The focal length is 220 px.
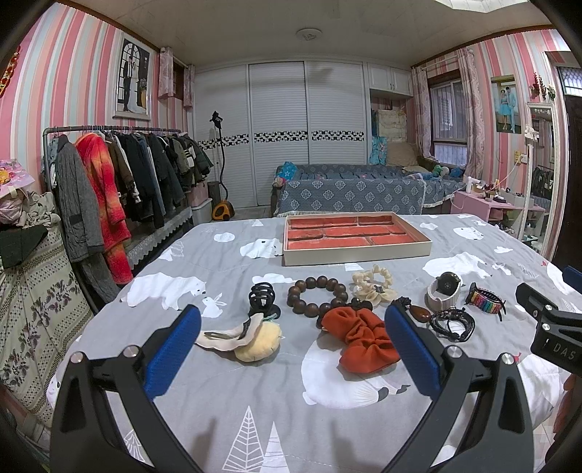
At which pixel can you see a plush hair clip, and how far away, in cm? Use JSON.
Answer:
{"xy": [251, 340], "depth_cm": 21.9}

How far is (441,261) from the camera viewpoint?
0.41 meters

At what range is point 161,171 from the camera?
161.9cm

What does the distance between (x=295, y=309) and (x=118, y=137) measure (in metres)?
1.69

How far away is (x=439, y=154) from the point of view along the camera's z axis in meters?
2.98

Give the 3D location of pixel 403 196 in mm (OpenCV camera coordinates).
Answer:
(988, -373, 1767)

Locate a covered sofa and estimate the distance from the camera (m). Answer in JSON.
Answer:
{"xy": [348, 193], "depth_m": 1.754}

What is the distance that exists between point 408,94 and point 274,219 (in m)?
4.08

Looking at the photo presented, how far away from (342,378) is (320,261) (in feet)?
0.87

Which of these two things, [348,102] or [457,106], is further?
[348,102]

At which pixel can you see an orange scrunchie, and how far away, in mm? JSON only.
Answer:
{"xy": [359, 337], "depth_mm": 223}

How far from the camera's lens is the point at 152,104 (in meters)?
2.04

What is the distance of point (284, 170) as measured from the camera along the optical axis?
295.9cm

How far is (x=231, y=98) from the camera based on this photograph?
122.32 inches

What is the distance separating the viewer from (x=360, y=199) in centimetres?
177.5

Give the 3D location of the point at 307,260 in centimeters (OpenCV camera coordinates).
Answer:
(3.3, 4.3, 44.4)

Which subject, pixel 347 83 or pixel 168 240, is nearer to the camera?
pixel 168 240

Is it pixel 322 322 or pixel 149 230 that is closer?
pixel 322 322

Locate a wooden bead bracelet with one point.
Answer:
(317, 296)

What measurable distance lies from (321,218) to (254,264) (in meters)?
0.28

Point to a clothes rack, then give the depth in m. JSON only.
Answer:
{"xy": [120, 182], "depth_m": 1.118}

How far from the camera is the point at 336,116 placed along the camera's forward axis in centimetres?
328.5

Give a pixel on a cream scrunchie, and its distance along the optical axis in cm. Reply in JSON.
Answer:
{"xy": [372, 287], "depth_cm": 32.1}
